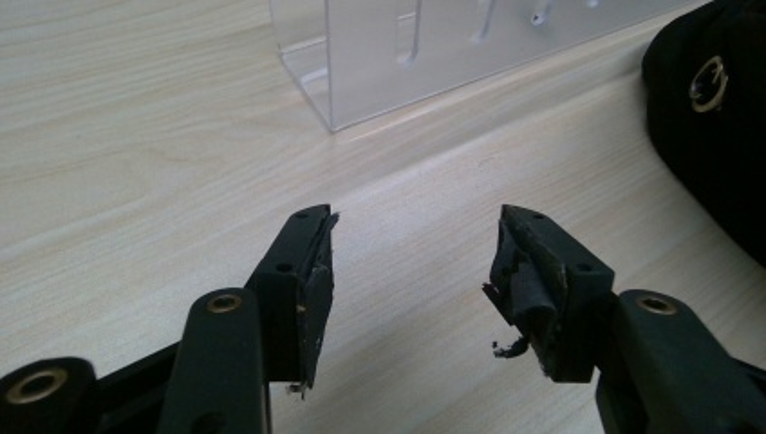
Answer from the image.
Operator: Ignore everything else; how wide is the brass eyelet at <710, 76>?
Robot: 1.6 cm
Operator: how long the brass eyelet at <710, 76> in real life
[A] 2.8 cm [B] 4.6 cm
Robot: A
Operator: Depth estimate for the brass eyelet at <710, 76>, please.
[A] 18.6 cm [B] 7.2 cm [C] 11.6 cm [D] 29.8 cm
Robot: A
